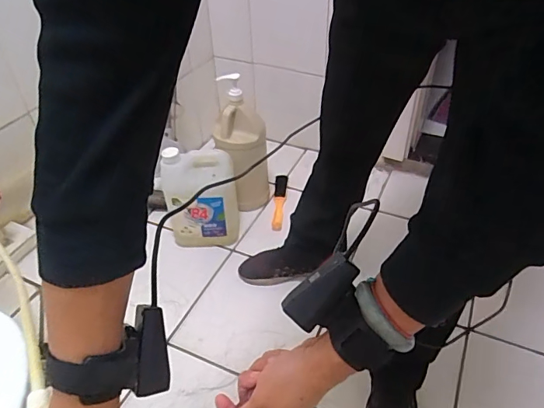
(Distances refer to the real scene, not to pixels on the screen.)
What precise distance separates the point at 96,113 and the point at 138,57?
42 millimetres

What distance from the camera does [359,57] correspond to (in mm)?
680

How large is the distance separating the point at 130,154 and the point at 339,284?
19.9 cm

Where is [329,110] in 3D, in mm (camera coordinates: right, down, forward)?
(101, -161, 759)

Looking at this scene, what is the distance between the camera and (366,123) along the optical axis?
2.430 ft

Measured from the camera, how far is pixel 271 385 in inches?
14.73

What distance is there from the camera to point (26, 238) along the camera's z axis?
121.3 centimetres

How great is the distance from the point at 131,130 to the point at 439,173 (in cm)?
46.7

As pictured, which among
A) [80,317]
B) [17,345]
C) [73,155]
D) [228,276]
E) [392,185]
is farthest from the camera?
[392,185]

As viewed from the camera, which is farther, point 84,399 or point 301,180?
point 301,180

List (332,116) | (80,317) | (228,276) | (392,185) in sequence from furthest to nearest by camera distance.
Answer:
(392,185) > (228,276) > (332,116) > (80,317)

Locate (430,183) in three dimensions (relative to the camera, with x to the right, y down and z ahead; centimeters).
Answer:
(23.4, -3.0, 64.2)

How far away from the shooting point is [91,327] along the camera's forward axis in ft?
1.001

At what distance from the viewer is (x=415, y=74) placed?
64.7 cm

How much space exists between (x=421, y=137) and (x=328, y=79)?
777 millimetres

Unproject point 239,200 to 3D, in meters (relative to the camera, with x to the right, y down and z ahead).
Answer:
(-0.091, -0.011, 1.256)

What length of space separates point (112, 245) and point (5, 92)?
1.058 meters

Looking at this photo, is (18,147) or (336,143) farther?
(18,147)

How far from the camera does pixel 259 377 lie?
387 mm

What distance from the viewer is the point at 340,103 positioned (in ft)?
2.418

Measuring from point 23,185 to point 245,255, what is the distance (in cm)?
66.2

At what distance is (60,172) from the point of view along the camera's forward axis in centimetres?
26.9

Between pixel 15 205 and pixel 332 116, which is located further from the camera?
pixel 15 205
